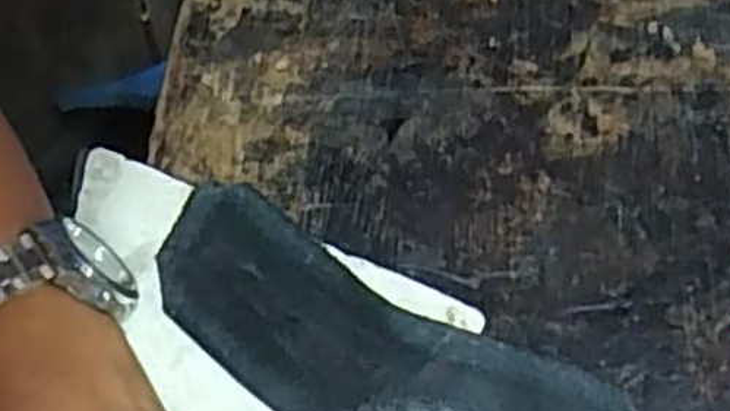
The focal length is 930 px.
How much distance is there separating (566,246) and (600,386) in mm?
52

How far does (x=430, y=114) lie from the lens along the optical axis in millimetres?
347

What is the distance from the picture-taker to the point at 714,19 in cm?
36.9

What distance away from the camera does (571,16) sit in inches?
14.56

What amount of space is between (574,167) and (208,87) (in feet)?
0.460

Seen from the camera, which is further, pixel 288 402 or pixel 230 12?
pixel 230 12

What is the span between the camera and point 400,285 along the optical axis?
285mm

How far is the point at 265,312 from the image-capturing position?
0.280 metres

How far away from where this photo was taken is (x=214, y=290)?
0.284m

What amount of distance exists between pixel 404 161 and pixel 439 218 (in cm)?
2.6

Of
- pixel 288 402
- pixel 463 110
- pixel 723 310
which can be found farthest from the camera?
pixel 463 110

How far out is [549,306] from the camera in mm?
306

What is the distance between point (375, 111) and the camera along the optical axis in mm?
349

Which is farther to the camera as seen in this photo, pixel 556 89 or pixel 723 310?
pixel 556 89

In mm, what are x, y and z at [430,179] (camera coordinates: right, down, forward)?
(23, -10, 332)

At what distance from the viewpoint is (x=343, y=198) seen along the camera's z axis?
0.330m

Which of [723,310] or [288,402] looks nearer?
[288,402]

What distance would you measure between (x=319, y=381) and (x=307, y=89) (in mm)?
129

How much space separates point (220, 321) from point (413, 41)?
146mm

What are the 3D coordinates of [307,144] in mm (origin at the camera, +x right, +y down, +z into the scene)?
(-21, -23, 341)

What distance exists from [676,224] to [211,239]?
6.16 inches

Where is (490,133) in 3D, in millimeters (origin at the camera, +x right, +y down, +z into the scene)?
(46, -26, 343)

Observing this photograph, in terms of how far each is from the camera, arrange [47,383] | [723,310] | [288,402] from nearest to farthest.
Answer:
1. [47,383]
2. [288,402]
3. [723,310]
